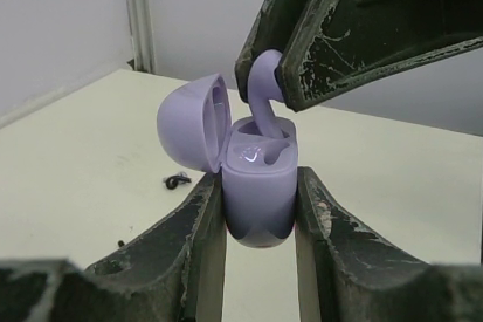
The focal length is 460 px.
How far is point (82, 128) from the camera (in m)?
0.716
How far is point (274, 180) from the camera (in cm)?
11.3
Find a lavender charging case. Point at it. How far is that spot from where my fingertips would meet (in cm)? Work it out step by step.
Where the fingertips would meet: pixel (260, 176), depth ≈ 14.9 cm
Lavender charging case: pixel (254, 152), depth ≈ 12.4 cm
Ahead = object depth - fingertip depth = 12.4 - 14.9 = -2.5 cm
Right of the fingertips ≈ -0.1 cm
Down from the fingertips ≈ -1.0 cm
Straight-line distance = sqrt(ahead^2 + right^2 + down^2) = sqrt((-2.5)^2 + (-0.1)^2 + (-1.0)^2) = 2.7 cm
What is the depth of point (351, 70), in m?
0.132
